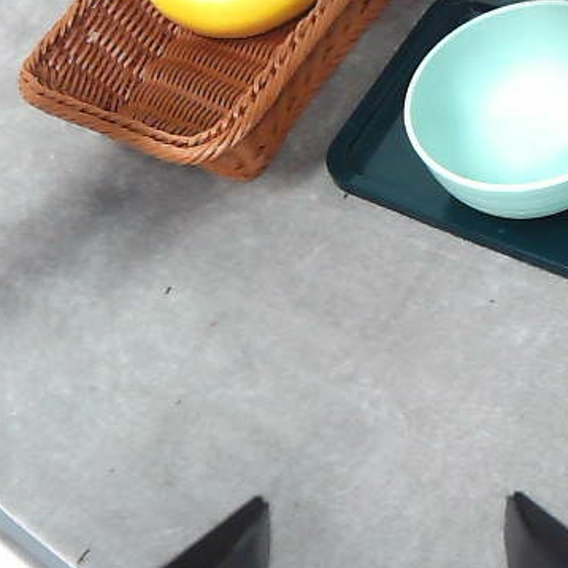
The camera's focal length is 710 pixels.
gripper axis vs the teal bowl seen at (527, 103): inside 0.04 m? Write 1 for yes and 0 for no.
0

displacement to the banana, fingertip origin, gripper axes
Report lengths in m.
left 0.089, up 0.113, forward 0.413

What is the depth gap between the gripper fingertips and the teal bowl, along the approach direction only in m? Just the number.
0.320

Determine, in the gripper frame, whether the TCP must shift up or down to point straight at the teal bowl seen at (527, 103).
up

